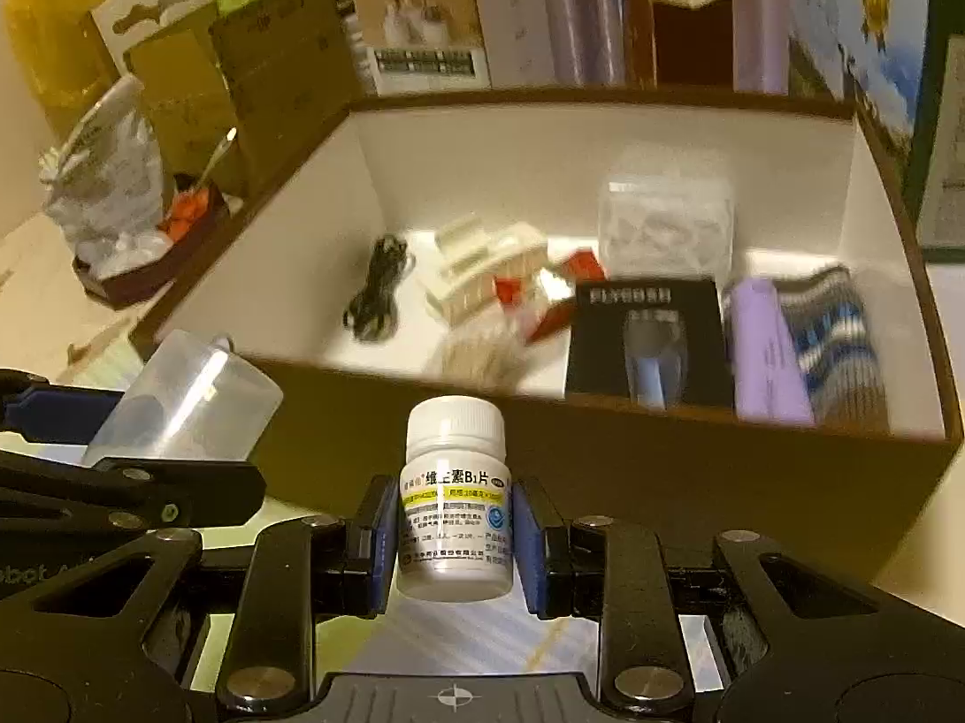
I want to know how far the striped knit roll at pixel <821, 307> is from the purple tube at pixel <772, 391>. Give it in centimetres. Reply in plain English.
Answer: The actual distance between the striped knit roll at pixel <821, 307> and the purple tube at pixel <772, 391> is close to 6.8 centimetres.
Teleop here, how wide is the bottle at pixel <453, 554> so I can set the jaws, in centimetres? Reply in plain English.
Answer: The span of the bottle at pixel <453, 554> from edge to edge is 2.2 centimetres.
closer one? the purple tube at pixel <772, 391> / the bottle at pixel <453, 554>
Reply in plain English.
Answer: Of the bottle at pixel <453, 554> and the purple tube at pixel <772, 391>, the one nearer the lens is the bottle.
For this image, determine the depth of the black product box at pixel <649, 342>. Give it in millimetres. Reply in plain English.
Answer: In camera coordinates, the black product box at pixel <649, 342> has a depth of 315 millimetres.
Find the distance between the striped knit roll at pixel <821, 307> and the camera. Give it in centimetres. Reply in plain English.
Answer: The estimated depth of the striped knit roll at pixel <821, 307> from the camera is 31.8 centimetres.
